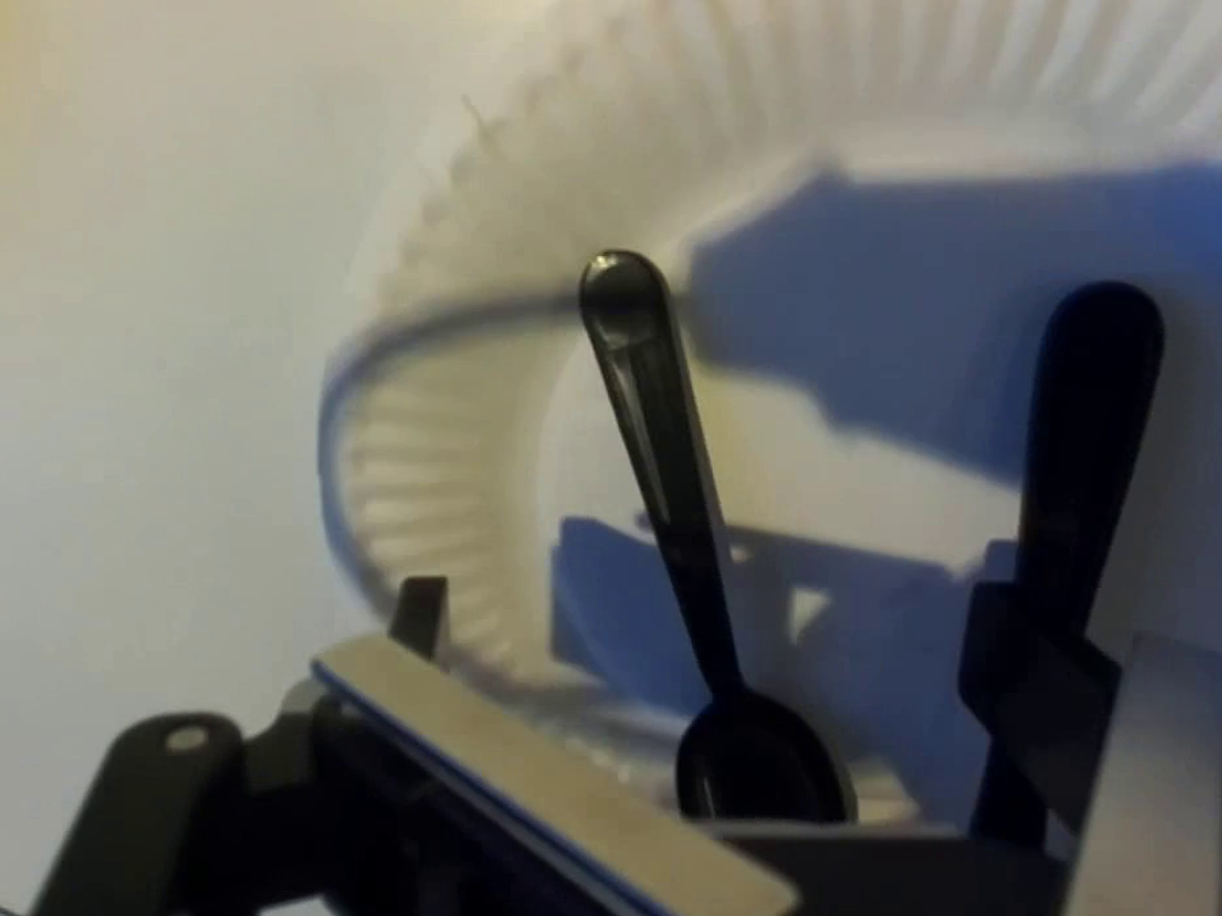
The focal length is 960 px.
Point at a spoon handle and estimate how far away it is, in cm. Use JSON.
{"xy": [625, 319], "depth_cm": 18.6}
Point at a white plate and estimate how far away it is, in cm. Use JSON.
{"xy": [882, 166], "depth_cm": 16.9}
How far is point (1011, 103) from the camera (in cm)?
15.8
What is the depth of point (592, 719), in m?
0.220
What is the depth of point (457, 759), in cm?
9.3
